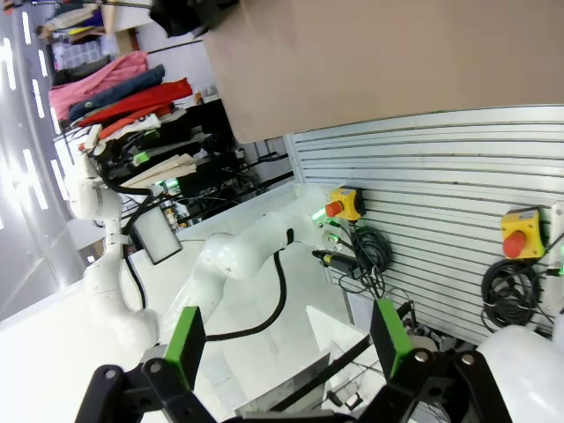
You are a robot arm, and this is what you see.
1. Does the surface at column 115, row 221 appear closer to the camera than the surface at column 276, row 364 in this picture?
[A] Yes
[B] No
A
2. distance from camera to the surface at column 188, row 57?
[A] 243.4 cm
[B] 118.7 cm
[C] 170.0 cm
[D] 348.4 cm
D
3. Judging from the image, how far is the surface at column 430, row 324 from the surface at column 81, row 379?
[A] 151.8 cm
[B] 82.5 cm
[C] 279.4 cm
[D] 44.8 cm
A
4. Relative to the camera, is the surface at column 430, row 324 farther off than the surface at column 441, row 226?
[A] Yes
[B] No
A
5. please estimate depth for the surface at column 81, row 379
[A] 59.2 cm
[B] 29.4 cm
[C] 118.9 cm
C
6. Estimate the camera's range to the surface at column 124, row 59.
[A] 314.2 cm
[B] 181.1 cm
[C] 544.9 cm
B
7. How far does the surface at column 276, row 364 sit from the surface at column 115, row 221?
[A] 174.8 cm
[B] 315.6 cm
A
